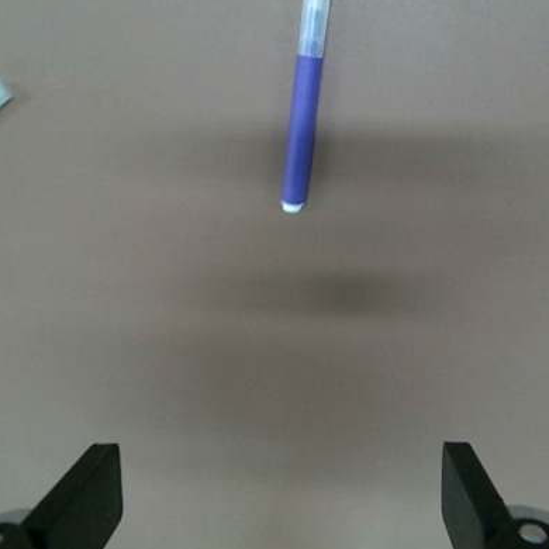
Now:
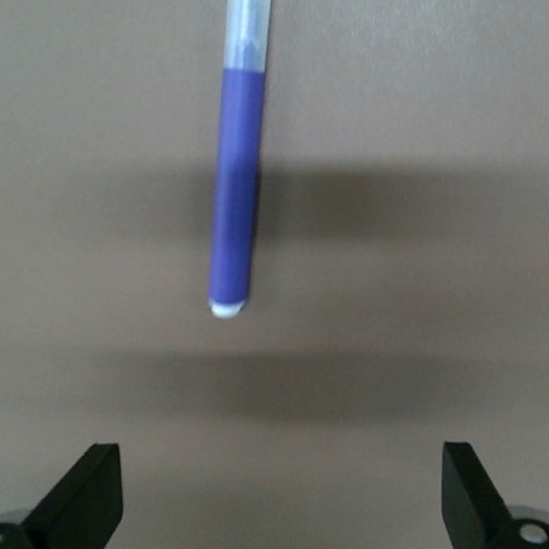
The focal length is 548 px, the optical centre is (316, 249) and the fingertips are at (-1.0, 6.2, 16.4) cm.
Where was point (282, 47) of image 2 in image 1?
[333, 40]
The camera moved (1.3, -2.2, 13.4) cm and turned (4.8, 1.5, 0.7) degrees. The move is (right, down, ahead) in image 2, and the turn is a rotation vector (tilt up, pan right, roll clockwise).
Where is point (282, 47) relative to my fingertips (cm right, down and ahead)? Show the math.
In image 1: (333, 40)
Lens distortion: small
Without the rotation = (333, 40) rotated by (-4.8, -1.5, -0.7) degrees = (316, 91)
Disparity in y = 91 - 47 = 44 px
Pixels from centre = 91 - 249 = -158 px
Depth = (focal length * move down - pixels from centre * move ahead) / disparity = (548 * (-2.2) - (-158) * 13.4) / 44 = (-1205.6 - (-2117.2)) / 44 = 911.6 / 44 = 20.7 cm
Right of the camera = (x - centre x) * depth / focal length = (282 - 316) * 20.7 / 548 = -1.3 cm
Down from the camera = (y - centre y) * depth / focal length = (47 - 249) * 20.7 / 548 = -7.6 cm
Offset = (right, down, depth) - fingertips = (-1.3, -7.6, 20.7) - (-1.0, 6.2, 16.4) = (-0.3, -13.8, 4.3) cm
Between the fingers? no
